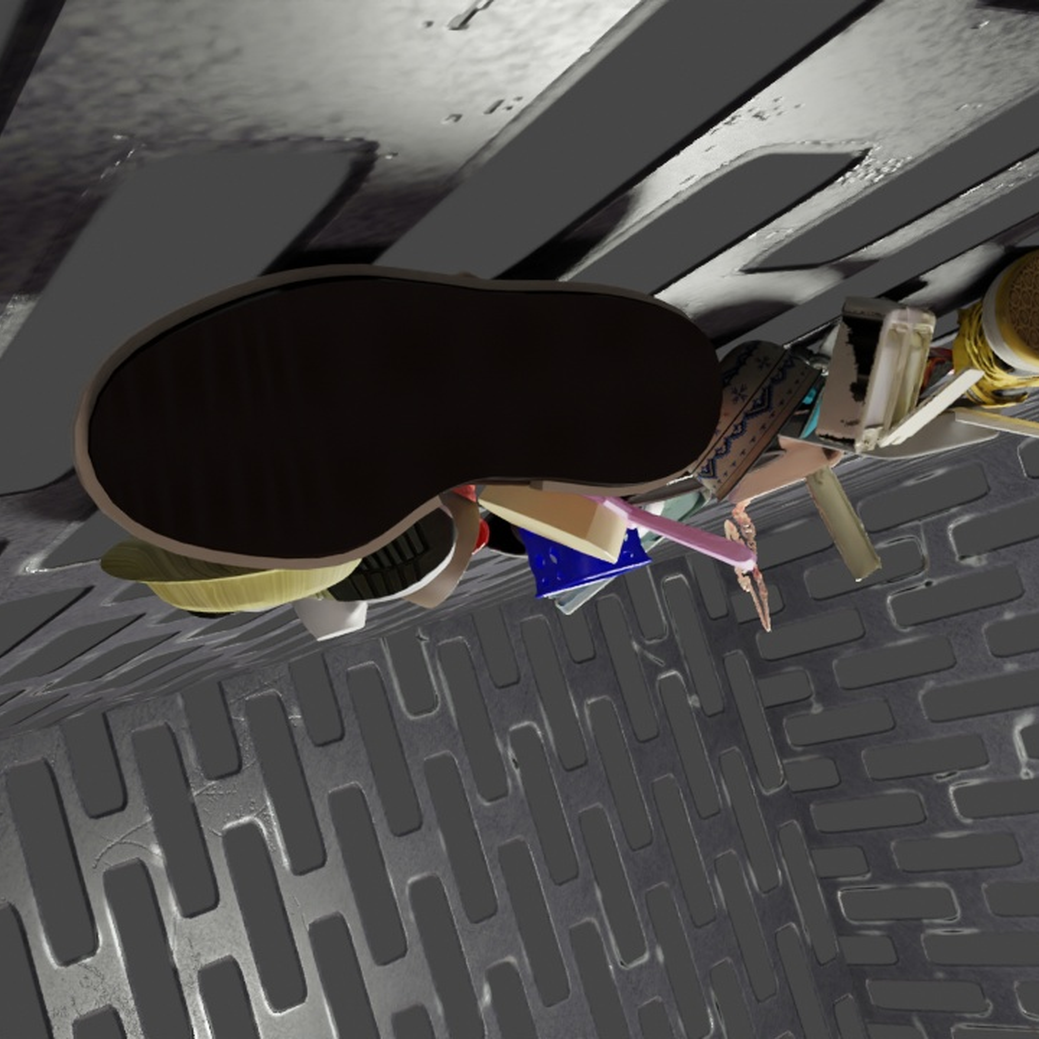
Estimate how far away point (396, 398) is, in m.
0.52
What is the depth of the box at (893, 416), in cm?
89.0
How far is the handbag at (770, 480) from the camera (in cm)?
126.5
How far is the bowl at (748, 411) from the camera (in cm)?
90.8
